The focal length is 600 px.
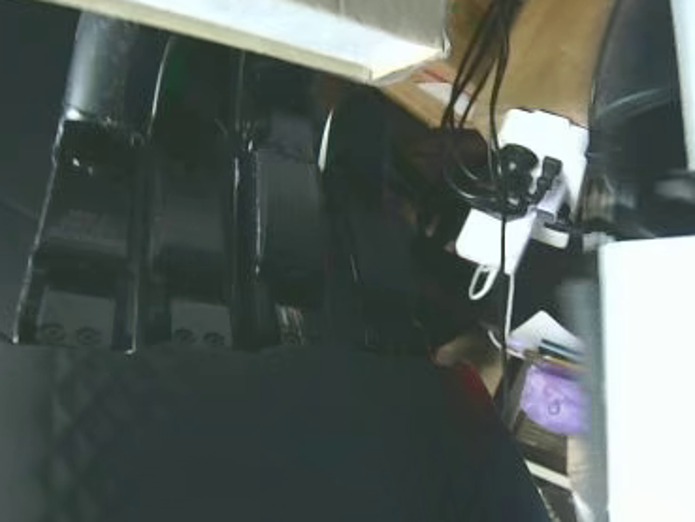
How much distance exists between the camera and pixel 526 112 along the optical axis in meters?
0.541

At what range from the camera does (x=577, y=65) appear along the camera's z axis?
528mm

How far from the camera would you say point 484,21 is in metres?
0.653

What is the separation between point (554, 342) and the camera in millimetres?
743

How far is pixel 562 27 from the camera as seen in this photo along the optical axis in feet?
1.846

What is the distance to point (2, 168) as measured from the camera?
449 mm

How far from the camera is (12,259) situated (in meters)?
0.454
